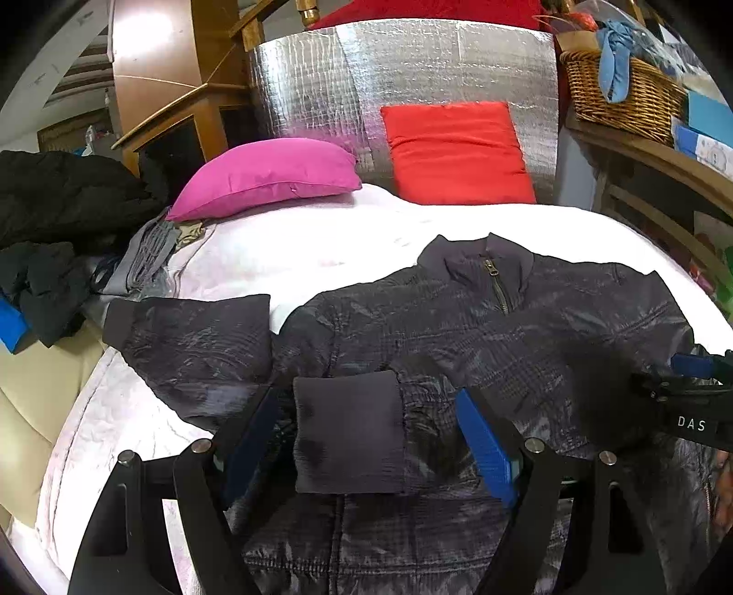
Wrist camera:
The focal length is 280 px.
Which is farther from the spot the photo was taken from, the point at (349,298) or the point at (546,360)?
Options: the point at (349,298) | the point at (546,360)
the point at (349,298)
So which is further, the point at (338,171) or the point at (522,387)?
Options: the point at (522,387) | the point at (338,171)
the point at (338,171)
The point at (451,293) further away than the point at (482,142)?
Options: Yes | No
No
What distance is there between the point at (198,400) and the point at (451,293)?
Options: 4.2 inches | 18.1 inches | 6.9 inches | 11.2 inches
11.2 inches
